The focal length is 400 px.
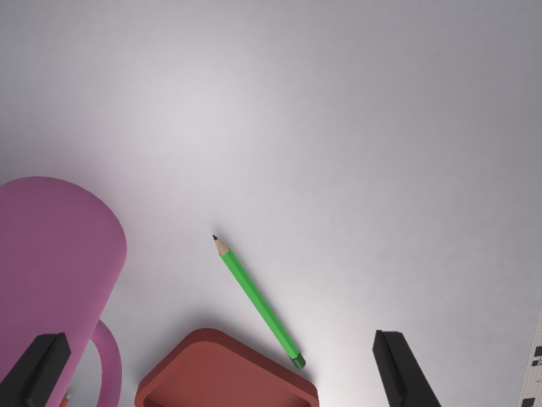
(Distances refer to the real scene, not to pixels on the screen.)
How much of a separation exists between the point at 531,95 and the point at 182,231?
0.182 m

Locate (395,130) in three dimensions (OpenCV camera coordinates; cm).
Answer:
(5.9, -3.5, 19.3)

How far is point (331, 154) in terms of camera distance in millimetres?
197

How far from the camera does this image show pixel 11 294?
0.134 metres

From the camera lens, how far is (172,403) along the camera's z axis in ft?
0.904

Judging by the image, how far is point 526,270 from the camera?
0.237 meters

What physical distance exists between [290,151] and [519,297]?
17.2 cm

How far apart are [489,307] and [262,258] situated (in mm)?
145

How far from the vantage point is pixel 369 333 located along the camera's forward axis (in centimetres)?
25.6

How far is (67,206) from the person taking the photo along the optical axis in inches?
7.19

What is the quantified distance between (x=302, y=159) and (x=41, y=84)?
123 millimetres

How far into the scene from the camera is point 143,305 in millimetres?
237

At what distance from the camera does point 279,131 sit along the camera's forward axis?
19.1 centimetres

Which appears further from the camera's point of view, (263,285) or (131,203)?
(263,285)

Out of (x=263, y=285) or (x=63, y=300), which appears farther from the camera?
(x=263, y=285)

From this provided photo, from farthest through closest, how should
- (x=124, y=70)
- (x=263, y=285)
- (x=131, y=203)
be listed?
(x=263, y=285) → (x=131, y=203) → (x=124, y=70)

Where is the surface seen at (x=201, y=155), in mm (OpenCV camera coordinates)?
(-34, -23, 195)
